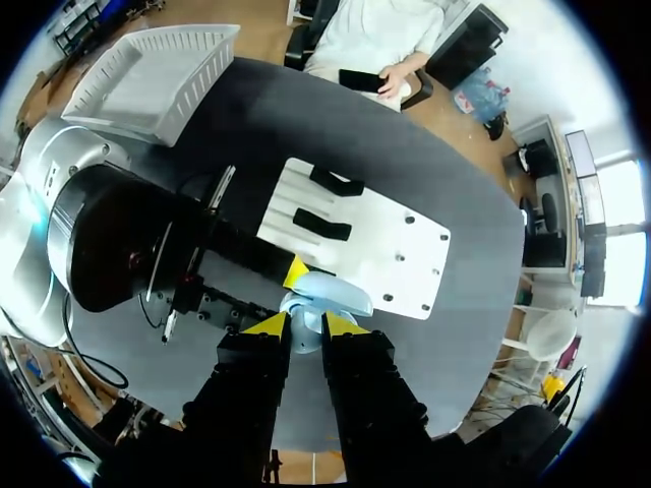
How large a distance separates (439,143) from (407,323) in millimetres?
345

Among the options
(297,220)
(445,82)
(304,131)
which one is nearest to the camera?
(297,220)

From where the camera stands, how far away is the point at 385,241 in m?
0.298

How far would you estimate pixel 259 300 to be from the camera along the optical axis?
0.267 m

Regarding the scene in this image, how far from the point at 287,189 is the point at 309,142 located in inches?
3.28

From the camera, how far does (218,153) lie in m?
0.268

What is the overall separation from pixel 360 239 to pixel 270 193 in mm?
137

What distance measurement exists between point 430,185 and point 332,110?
0.695 feet

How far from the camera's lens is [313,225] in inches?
10.17

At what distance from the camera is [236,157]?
0.273 m

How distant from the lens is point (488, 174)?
139.7 centimetres

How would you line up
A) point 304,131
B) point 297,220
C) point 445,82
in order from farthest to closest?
point 445,82, point 304,131, point 297,220

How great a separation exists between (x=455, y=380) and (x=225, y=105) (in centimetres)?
70.9

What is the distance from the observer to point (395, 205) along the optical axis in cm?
30.6

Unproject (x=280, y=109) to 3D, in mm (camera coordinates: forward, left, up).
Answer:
(290, 52, 199)

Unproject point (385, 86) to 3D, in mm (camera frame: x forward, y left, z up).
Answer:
(551, -233, 493)

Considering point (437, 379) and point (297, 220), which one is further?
point (437, 379)

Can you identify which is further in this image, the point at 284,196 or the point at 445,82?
the point at 445,82

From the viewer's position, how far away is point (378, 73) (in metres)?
0.555

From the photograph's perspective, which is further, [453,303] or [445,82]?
[445,82]

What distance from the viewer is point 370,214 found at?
29.7cm

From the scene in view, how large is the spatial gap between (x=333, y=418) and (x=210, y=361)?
22.8 cm

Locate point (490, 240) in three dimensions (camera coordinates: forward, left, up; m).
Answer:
(0.363, -0.397, -0.007)
